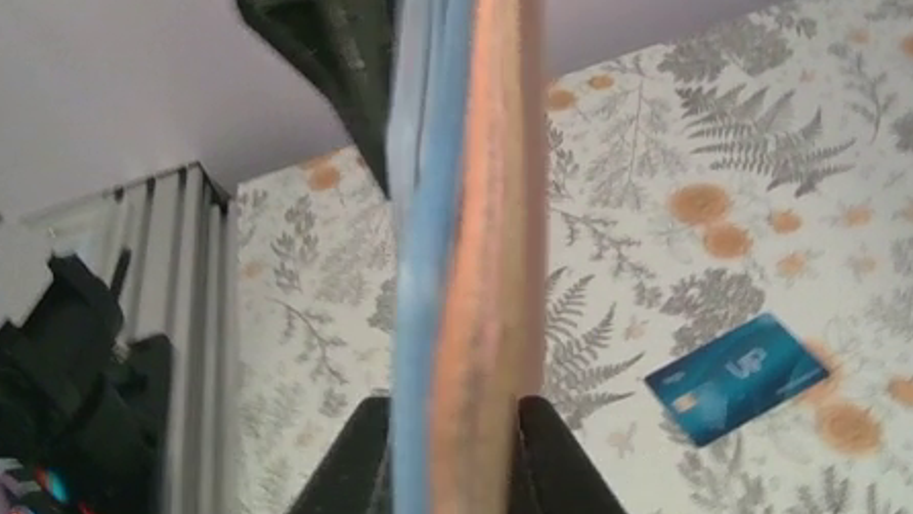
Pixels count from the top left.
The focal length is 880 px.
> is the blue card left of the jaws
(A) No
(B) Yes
A
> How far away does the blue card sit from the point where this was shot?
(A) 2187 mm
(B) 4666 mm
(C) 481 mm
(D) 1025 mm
C
